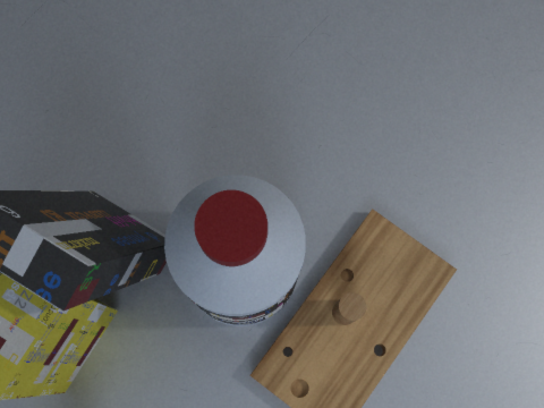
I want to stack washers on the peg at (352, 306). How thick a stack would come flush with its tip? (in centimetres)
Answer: 3.8
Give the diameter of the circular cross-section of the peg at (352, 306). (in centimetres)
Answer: 1.4
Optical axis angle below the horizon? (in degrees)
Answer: 77
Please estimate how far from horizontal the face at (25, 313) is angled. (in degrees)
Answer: 0
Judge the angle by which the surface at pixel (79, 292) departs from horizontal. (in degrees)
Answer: 89
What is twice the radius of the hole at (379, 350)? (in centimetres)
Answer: 0.7
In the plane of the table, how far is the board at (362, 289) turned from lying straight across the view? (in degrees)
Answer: 53
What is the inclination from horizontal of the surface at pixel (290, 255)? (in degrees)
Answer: 53
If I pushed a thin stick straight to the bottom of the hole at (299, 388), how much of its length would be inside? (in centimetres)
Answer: 0.4
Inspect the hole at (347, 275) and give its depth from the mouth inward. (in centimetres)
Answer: 0.3
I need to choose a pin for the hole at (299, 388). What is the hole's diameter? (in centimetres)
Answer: 1.0
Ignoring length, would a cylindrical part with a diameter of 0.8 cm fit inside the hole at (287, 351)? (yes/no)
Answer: no
